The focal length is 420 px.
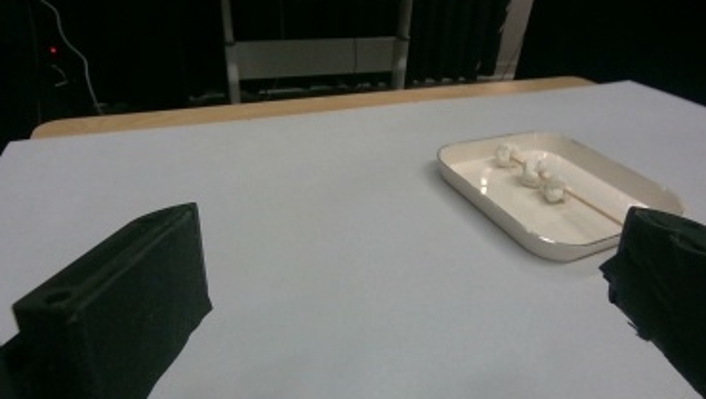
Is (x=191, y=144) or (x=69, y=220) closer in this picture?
(x=69, y=220)

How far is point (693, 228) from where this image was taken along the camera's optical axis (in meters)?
0.07

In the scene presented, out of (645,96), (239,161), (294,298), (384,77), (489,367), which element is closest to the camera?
(489,367)

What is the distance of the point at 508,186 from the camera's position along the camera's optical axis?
13.45 inches

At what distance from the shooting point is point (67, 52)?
5.058 ft

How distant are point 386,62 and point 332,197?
1.77 meters

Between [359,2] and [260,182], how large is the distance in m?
1.76

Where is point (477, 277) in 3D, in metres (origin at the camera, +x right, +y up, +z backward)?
(0.076, -0.048, -0.249)

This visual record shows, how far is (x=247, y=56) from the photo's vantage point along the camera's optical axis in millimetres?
1735

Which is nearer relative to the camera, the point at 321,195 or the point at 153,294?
the point at 153,294

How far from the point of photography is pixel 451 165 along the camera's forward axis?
14.32 inches

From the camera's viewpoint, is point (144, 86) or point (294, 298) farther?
point (144, 86)

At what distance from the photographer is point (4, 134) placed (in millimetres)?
1195

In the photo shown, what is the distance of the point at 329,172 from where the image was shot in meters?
0.35

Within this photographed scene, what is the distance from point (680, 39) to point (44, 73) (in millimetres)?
1661

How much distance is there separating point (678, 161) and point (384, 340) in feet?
1.27

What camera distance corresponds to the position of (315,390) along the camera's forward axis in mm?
183

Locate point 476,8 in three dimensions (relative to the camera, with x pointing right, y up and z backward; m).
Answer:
(0.719, 1.115, -2.399)

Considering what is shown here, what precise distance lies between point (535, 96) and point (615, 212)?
0.914 ft

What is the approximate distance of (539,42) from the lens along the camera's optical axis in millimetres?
1347

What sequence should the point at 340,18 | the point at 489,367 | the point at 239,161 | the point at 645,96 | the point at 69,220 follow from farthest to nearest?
the point at 340,18
the point at 645,96
the point at 239,161
the point at 69,220
the point at 489,367

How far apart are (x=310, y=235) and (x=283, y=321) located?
73 millimetres

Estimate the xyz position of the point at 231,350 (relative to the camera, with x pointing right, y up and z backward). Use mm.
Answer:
(-58, -72, -199)
